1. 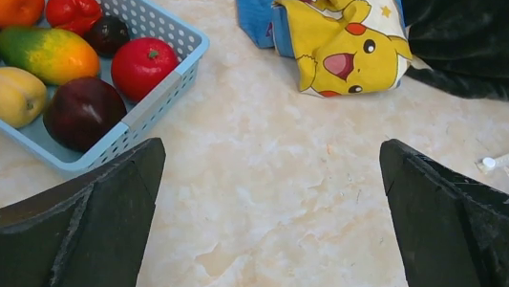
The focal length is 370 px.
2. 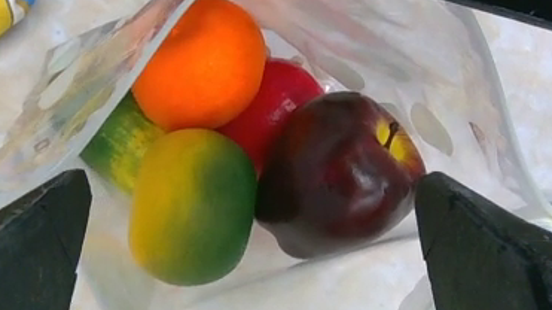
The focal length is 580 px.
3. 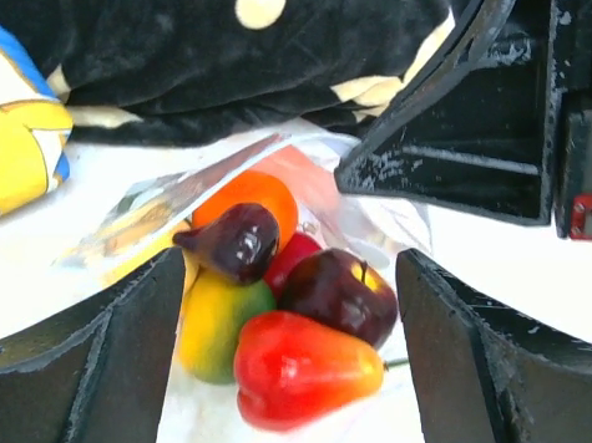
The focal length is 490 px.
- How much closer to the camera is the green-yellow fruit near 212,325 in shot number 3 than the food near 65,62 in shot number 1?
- 0.114 metres.
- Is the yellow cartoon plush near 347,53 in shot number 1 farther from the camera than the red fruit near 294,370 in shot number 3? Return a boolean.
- True
